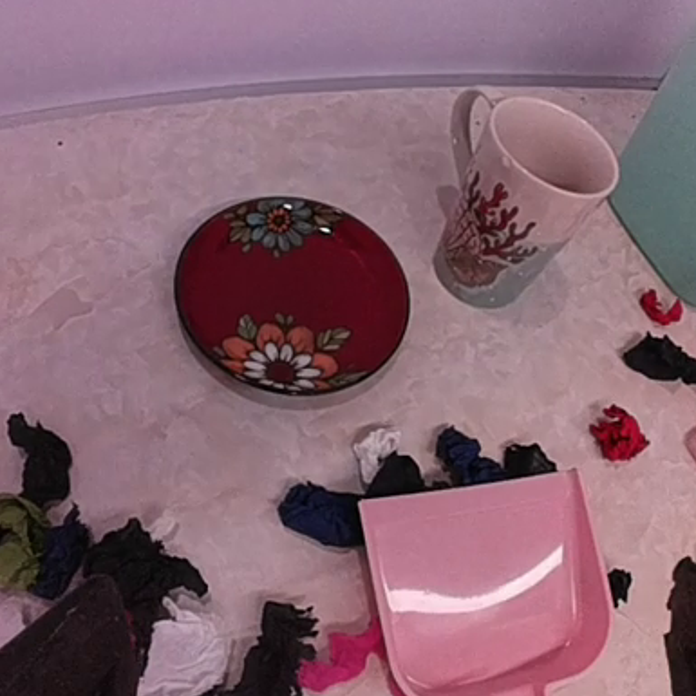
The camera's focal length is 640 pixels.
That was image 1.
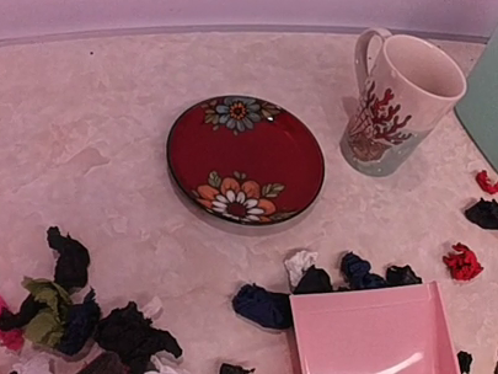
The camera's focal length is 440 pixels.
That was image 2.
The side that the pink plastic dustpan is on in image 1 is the right.
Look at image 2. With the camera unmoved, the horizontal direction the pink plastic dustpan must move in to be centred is left.
